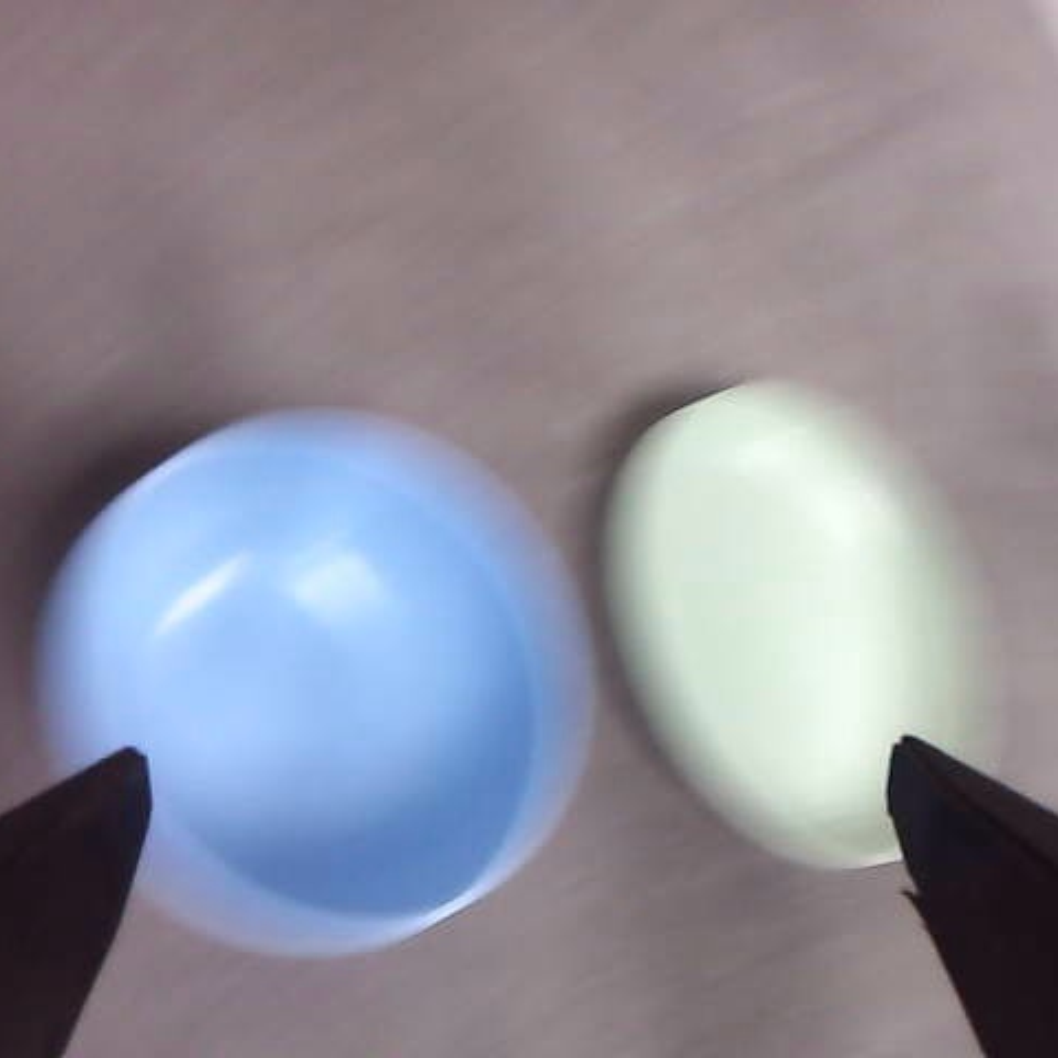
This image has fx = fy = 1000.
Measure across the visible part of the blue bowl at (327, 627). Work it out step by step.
Actual span ≈ 14.3 cm
Edge pixels: (176, 454), (466, 904)
Span in pixels = sqrt((466 - 176)^2 + (904 - 454)^2) = 535 px
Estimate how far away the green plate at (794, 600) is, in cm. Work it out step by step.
Actual span ≈ 20.3 cm
Edge pixels: (708, 397), (892, 857)
Span in pixels = sqrt((892 - 708)^2 + (857 - 397)^2) = 495 px
Depth = focal length * actual span / span in pixels = 1000 * 20.3 / 495 = 41.0 cm
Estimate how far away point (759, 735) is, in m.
0.399
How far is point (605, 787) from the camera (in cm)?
36.0
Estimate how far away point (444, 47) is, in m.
0.426
